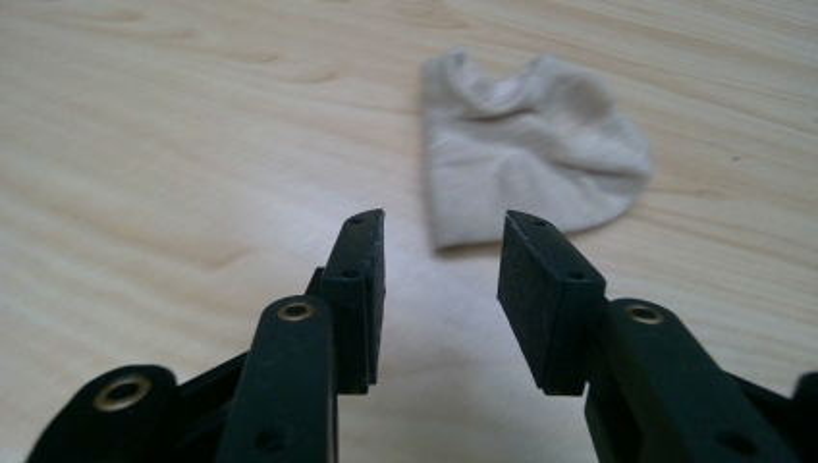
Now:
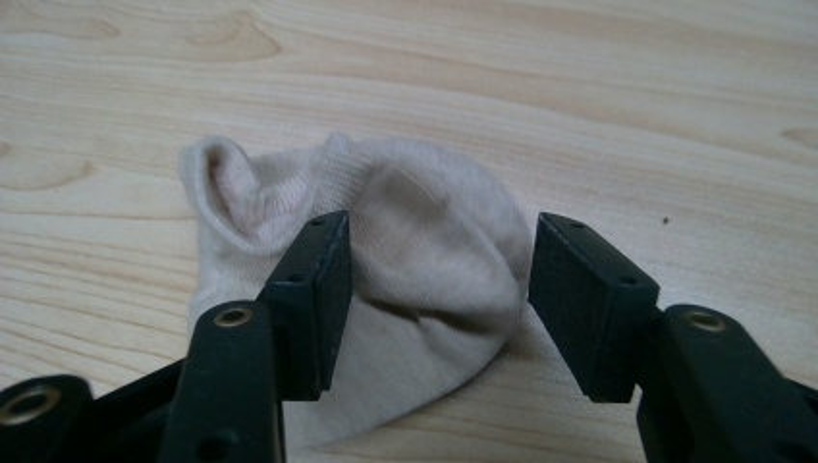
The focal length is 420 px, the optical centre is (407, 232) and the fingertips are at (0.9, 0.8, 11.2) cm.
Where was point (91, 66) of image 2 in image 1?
[330, 17]
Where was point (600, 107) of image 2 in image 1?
[689, 89]
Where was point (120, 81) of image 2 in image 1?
[352, 29]
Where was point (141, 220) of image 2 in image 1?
[372, 109]
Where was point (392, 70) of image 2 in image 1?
[544, 48]
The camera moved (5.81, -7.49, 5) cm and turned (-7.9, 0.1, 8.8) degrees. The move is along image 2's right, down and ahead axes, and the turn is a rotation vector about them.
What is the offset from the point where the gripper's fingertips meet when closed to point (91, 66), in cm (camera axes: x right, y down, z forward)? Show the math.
Same point in image 1: (330, 17)
Lens distortion: small
With the camera's turn undone = (330, 17) rotated by (7.9, -0.1, -8.8) degrees = (283, -46)
Shift in x = 283 - 91 = 192 px
Pixels from centre = 283 - 407 = -124 px
Depth = (focal length * move right - pixels from centre * move ahead) / shift = (420 * 5.81 - (-124) * 5) / 192 = (2440.2 - (-620)) / 192 = 3060.2 / 192 = 15.9 cm
Right of the camera ≈ -12.1 cm
Down from the camera ≈ -6.4 cm
Offset = (right, down, depth) - fingertips = (-12.1, -6.4, 15.9) - (0.9, 0.8, 11.2) = (-13.0, -7.2, 4.7) cm
Between the fingers? no
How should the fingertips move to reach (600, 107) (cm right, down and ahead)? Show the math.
Same point in image 1: (689, 89)
Lens distortion: small
With the camera's turn undone = (689, 89) rotated by (7.9, -0.1, -8.8) degrees = (675, -24)
Shift in y = -24 - 107 = -131 px
Pixels from centre = -24 - 232 = -256 px
Depth = (focal length * move down - pixels from centre * move ahead) / shift = (420 * (-7.49) - (-256) * 5) / (-131) = (-3145.8 - (-1280)) / (-131) = -1865.8 / (-131) = 14.2 cm
Right of the camera = (x - centre x) * depth / focal length = (600 - 407) * 14.2 / 420 = 6.5 cm
Down from the camera = (y - centre y) * depth / focal length = (107 - 232) * 14.2 / 420 = -4.2 cm
Offset = (right, down, depth) - fingertips = (6.5, -4.2, 14.2) - (0.9, 0.8, 11.2) = (5.6, -5.0, 3.0) cm
Between the fingers? no
